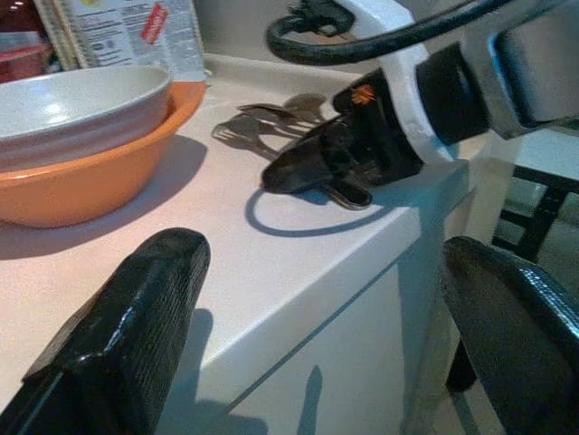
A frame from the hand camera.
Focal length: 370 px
Is the point at x=143, y=113 more distant from the camera than 89 millimetres?
Answer:
Yes
How far away does the point at x=548, y=332 sit from the point where this was shot?
Answer:
62 millimetres
Which sits in front relative to the camera, the point at x=465, y=198 or the point at x=150, y=380?
Answer:
The point at x=150, y=380
